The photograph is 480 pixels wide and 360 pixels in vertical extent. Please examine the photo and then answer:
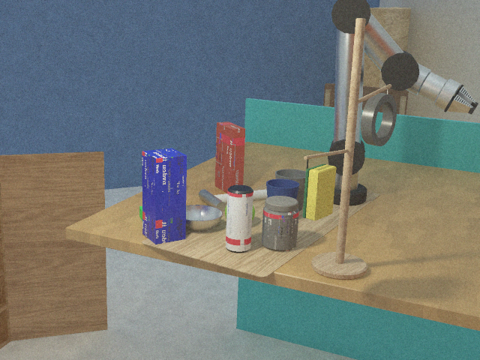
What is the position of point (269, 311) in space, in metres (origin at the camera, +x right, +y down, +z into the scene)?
(0.114, 0.506, 2.489)

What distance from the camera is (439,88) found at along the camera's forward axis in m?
1.596

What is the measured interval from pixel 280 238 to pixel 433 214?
0.503m

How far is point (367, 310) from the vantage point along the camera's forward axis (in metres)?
2.321

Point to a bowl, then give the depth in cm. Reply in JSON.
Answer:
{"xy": [202, 214], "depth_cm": 151.2}

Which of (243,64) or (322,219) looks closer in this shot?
(322,219)

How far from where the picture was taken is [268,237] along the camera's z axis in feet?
4.439

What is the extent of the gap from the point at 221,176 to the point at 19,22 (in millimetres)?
2528

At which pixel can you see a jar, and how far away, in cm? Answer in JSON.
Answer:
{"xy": [280, 223], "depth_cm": 133.4}

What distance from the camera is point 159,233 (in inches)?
53.70

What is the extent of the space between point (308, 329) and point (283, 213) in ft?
4.019

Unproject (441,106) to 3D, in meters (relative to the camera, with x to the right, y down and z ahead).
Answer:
(0.500, -0.183, 1.607)

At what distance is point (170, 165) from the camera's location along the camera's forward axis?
133.6 cm

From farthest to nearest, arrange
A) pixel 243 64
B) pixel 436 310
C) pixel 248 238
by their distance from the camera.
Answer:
pixel 243 64
pixel 248 238
pixel 436 310

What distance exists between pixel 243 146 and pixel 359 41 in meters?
0.602

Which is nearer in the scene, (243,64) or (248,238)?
(248,238)

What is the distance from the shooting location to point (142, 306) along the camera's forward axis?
8.924 feet

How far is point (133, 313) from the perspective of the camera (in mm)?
2661

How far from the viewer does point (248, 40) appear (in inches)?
173.81
